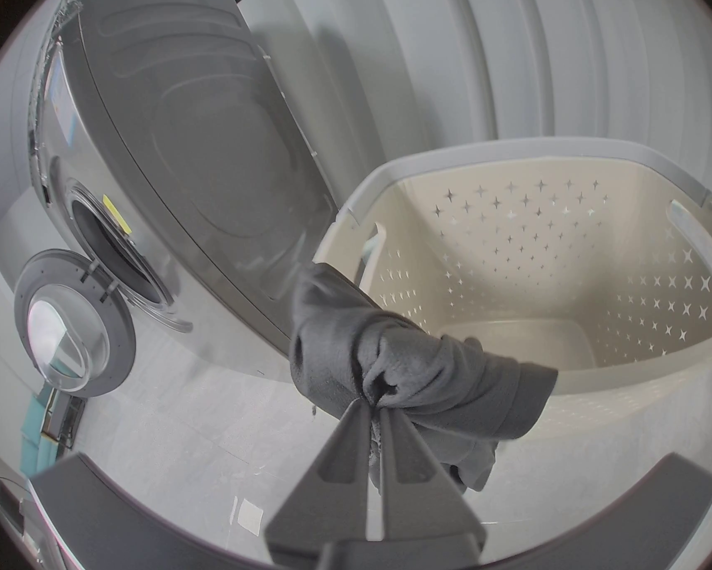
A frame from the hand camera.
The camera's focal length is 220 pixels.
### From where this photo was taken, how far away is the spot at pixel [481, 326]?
about 403 mm

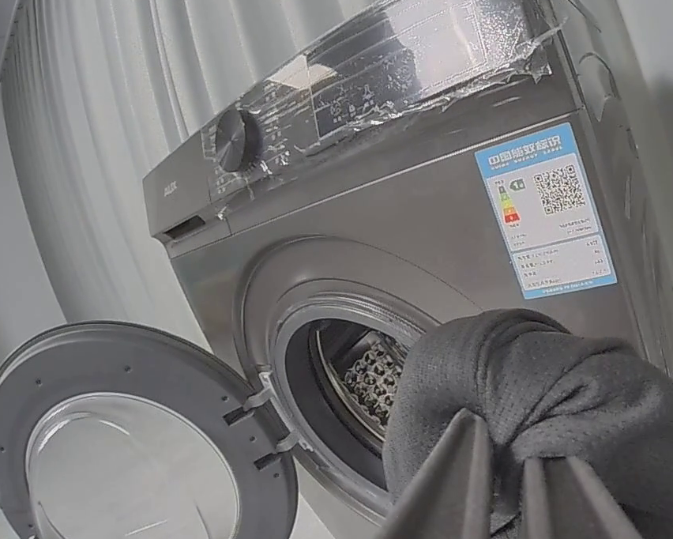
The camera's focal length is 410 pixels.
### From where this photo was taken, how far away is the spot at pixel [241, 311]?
about 558 mm

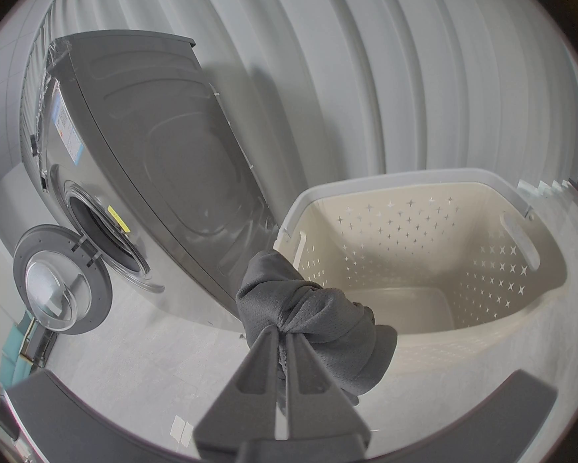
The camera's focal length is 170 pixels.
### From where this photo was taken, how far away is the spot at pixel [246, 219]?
about 478 mm

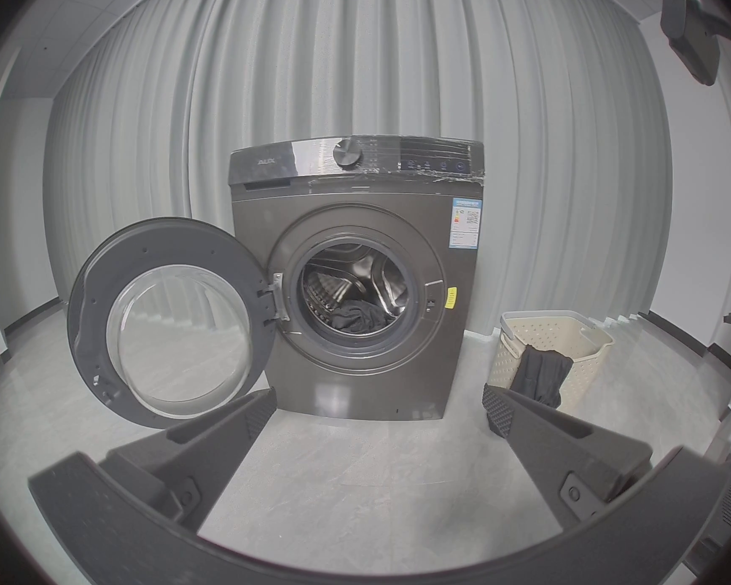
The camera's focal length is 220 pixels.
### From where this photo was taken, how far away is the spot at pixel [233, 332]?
about 441 mm

